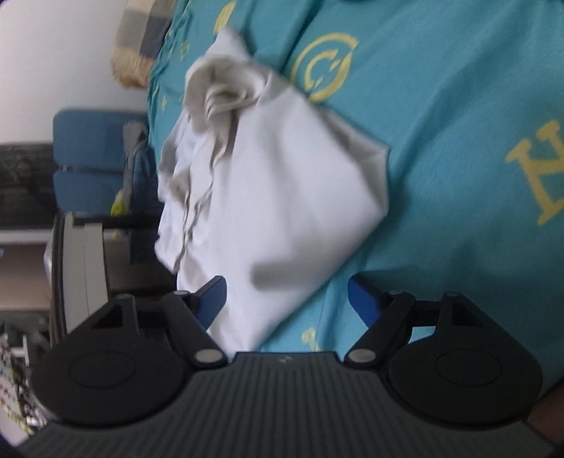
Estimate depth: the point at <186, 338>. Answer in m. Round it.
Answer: 0.06 metres
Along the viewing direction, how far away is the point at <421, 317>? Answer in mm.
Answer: 84 millimetres
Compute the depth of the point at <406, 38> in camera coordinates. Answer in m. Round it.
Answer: 0.13 metres
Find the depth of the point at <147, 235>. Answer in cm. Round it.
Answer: 124 centimetres
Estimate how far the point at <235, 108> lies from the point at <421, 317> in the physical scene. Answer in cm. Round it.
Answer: 20 centimetres
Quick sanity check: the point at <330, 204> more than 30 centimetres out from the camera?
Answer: No
